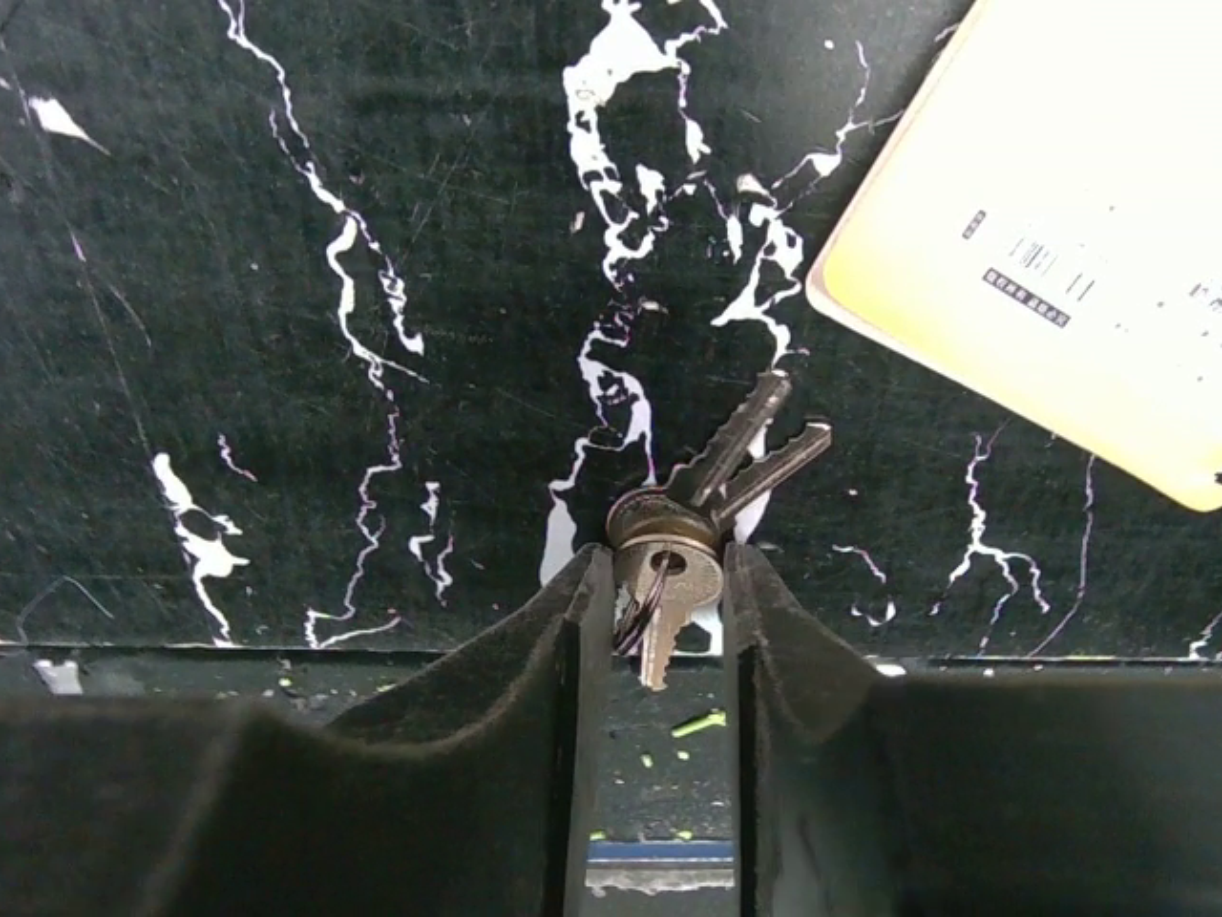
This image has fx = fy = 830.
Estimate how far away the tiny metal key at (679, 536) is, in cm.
14.6
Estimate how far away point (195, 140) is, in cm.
11.0
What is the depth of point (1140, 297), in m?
0.12
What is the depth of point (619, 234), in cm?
11.9
